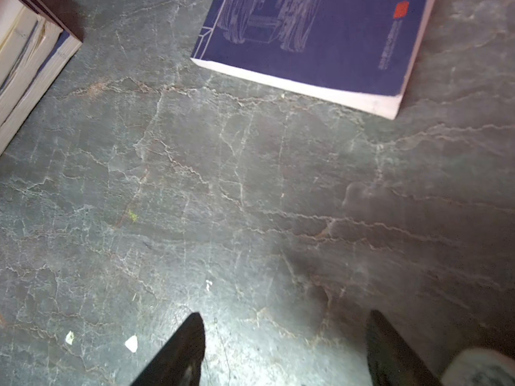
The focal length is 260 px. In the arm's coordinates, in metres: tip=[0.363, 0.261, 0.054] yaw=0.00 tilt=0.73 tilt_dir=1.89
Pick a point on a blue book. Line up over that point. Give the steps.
Blue book: pixel (315, 23)
Where the gripper would land: (306, 305)
Error right in the image ≈ 0.010 m
Error up in the image ≈ 0.140 m
Image right, in the arm's axes = (cos(yaw), sin(yaw)) = (cos(0.00), sin(0.00)) = (1.000, 0.000)
Image up, in the arm's axes = (-sin(yaw), cos(yaw)) = (0.000, 1.000)
Move = error right × image right + error up × image up = 0.010 × (1.000, 0.000) + 0.140 × (0.000, 1.000) = (0.010, 0.140) m
New position = tip + move = (0.363, 0.261) + (0.010, 0.140) = (0.373, 0.401) m
Distance to move = √(0.010² + 0.140²) = 0.140 m
Lined up before the move (within 0.02 m)? 0.140 ≥ 0.02, so no
